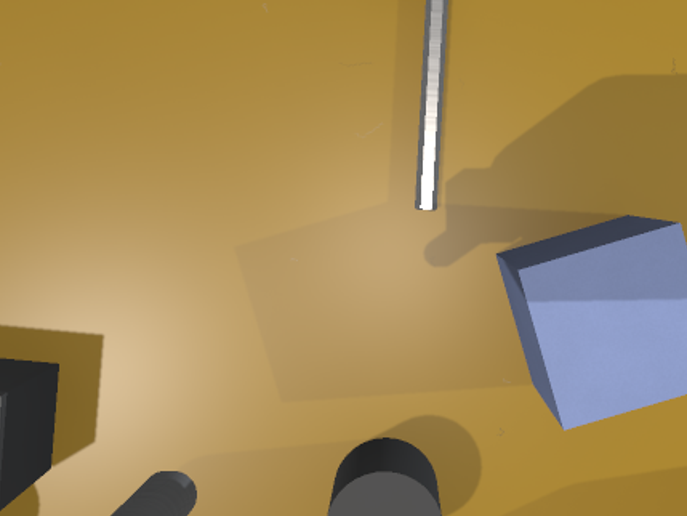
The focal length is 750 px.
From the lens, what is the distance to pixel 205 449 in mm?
276

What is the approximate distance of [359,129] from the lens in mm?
261

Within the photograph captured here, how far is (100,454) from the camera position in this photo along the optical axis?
0.279 metres

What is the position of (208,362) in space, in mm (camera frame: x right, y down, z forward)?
(-47, 37, 273)

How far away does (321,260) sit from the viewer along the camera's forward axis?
0.267 m

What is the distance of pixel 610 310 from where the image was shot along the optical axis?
0.212 metres

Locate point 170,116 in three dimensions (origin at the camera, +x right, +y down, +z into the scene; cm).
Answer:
(-6.0, -5.0, 26.5)

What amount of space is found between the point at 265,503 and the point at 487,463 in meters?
0.081

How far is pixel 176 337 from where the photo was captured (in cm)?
27.3

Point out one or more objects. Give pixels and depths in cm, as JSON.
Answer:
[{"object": "block", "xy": [610, 318], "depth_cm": 21.3}, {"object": "cap", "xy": [385, 510], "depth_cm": 24.1}, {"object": "hex key", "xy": [429, 72], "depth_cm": 25.0}]

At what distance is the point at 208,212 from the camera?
0.268 m

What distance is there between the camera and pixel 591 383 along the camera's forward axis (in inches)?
8.47
